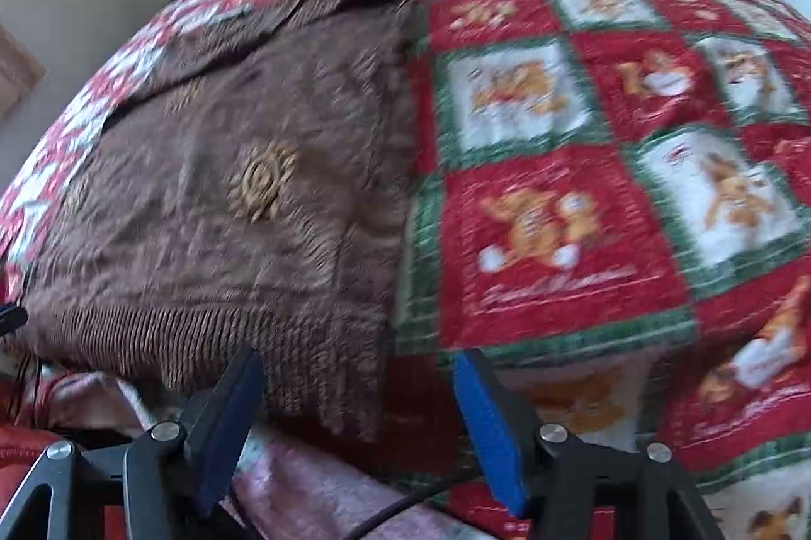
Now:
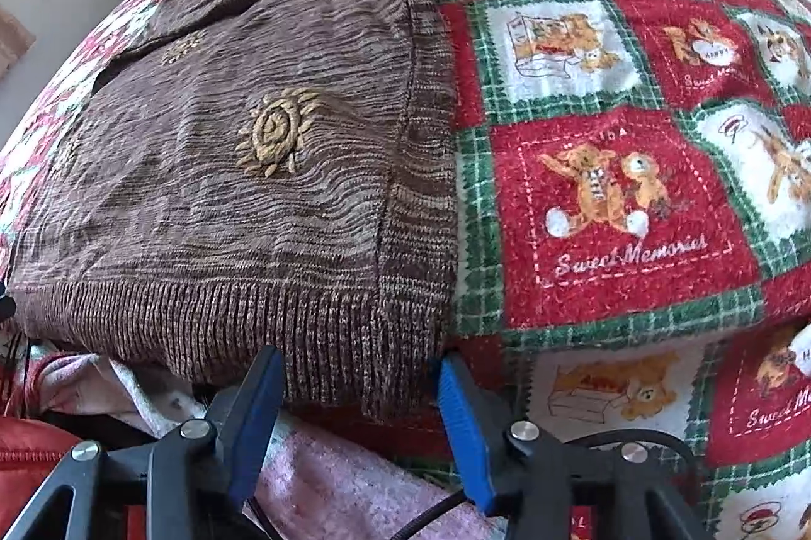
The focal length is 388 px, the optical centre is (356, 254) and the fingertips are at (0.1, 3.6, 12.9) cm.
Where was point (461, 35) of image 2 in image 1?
[424, 88]
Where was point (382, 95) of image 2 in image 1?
[351, 149]
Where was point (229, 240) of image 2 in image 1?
[220, 274]
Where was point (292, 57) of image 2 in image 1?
[278, 111]
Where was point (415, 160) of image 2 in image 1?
[372, 206]
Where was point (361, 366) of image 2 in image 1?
[318, 378]
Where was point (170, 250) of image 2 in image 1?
[170, 281]
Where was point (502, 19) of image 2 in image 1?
[463, 70]
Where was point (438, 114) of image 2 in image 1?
[398, 164]
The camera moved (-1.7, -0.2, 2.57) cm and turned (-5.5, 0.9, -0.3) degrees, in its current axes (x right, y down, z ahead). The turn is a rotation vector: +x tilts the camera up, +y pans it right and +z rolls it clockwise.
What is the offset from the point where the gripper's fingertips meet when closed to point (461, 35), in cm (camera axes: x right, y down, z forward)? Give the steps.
In image 1: (424, 88)
Lens distortion: too large to triangulate
Depth by eye ≈ 17.3 cm
Right of the camera ≈ 5.4 cm
Down from the camera ≈ -11.4 cm
Offset = (right, down, depth) - fingertips = (5.4, -11.4, 17.3) - (0.1, 3.6, 12.9) = (5.3, -15.0, 4.4) cm
If I closed now, would that point be between the fingertips? no
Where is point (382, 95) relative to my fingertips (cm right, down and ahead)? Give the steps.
In image 1: (351, 149)
Lens distortion: small
With the camera's turn undone = (351, 149) rotated by (5.5, -0.9, 0.3) degrees = (345, 108)
Parallax in x = 345 - 382 = -37 px
Pixels from centre = 345 - 356 = -11 px
Depth = (focal length × move right - pixels from centre × move ahead) / parallax = (388 × (-1.7) - (-11) × 2.57) / (-37) = (-659.6 - (-28.27)) / (-37) = -631.33 / (-37) = 17.1 cm
Right of the camera ≈ 1.2 cm
Down from the camera ≈ -7.5 cm
Offset = (right, down, depth) - fingertips = (1.2, -7.5, 17.1) - (0.1, 3.6, 12.9) = (1.1, -11.1, 4.2) cm
If I closed now, would that point be between the fingertips? no
